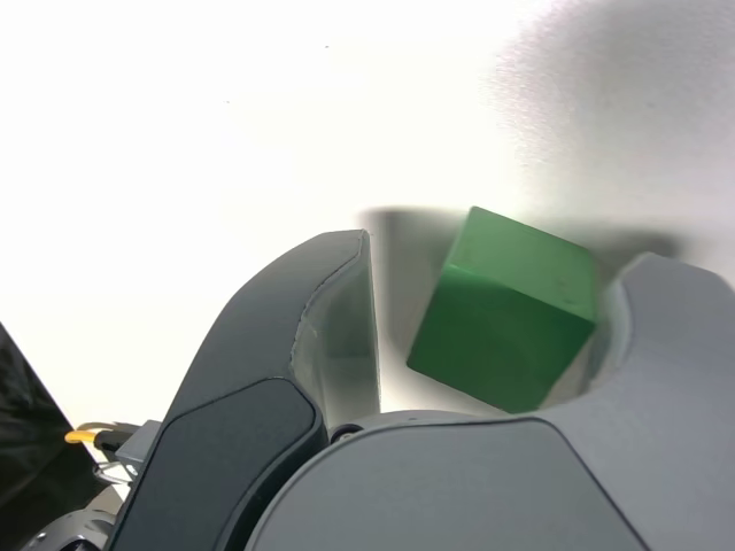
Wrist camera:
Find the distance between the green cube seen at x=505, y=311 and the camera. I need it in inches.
4.3 inches

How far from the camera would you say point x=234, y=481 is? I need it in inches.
2.4 inches

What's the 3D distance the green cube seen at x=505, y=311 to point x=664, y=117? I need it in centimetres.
6.6 centimetres

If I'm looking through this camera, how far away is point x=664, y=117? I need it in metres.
0.115 metres

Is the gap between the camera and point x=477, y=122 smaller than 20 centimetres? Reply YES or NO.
YES

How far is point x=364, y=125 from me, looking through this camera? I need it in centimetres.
14.7 centimetres

